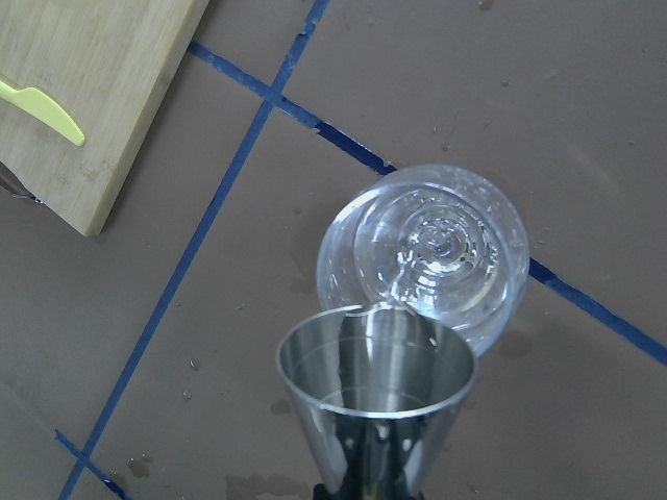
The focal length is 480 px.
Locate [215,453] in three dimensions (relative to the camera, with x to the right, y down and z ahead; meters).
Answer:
(-0.105, 0.178, 0.430)

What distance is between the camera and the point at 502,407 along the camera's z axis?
0.344m

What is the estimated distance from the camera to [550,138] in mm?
313

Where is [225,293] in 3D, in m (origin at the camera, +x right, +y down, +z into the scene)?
(-0.091, 0.034, 0.405)

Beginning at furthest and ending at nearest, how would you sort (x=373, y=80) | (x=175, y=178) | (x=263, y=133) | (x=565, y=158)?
(x=175, y=178), (x=263, y=133), (x=373, y=80), (x=565, y=158)

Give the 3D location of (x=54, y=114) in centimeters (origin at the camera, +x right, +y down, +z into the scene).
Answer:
(-23.8, -11.8, 41.2)

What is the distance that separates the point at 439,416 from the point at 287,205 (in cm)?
23.8

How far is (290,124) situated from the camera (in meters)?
0.368

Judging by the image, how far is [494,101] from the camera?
321mm

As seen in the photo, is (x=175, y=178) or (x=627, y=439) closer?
(x=627, y=439)

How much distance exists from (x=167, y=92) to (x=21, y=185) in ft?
0.598

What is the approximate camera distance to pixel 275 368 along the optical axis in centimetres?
39.9

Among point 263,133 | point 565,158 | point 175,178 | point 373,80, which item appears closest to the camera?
point 565,158

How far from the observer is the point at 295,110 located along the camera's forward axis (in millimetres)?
365

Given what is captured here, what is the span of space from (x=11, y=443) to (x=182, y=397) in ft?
0.767

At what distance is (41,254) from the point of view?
46.3 cm

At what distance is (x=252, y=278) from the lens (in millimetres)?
396

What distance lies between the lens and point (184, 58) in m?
0.388

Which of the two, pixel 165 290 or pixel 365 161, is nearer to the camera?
pixel 365 161

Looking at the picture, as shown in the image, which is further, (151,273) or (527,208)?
(151,273)

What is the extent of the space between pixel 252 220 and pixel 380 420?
0.251 m

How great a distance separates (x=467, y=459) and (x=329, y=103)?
28.1 cm

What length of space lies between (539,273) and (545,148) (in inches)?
3.25
